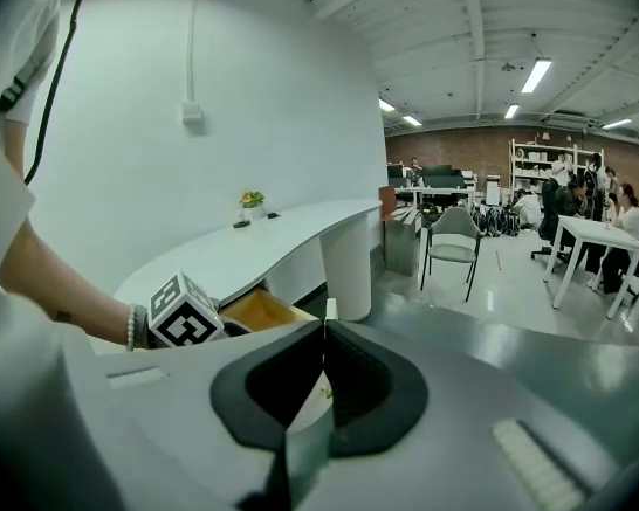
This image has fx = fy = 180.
### does the spot at pixel (280, 192) sit further than 53 cm away from the lens
Reply YES or NO.
YES

### So how far away from us is the spot at pixel (467, 269) in this picture? In cm, please.
approx. 171.6 cm

### distance camera the spot at pixel (227, 242)
In cm, please.
approx. 59.8 cm

### nearer the camera? the spot at pixel (207, 256) or the spot at pixel (341, 159)
the spot at pixel (207, 256)

### Can you tell how far the spot at pixel (342, 71) is from the camera? In cm, please.
approx. 107.3 cm

